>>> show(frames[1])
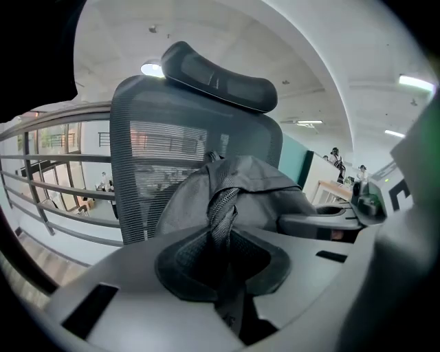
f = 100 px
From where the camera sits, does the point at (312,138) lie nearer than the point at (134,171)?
No.
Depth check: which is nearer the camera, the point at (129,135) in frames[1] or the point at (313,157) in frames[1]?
point at (129,135) in frames[1]
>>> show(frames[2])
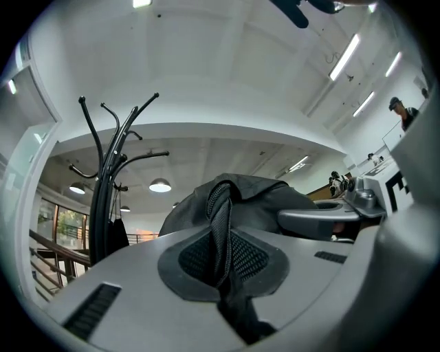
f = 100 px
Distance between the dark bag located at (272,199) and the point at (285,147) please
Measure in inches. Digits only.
181.3
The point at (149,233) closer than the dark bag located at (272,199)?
No.
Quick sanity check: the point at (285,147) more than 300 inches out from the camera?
No.
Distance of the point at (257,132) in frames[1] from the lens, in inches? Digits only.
12.6
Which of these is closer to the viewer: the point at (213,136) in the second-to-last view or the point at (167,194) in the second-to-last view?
point at (167,194) in the second-to-last view
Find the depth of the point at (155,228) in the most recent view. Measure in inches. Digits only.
182.9
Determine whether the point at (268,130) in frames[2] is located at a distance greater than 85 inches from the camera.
No.
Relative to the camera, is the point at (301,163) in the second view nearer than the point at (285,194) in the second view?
No.
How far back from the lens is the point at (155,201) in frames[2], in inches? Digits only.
188.6
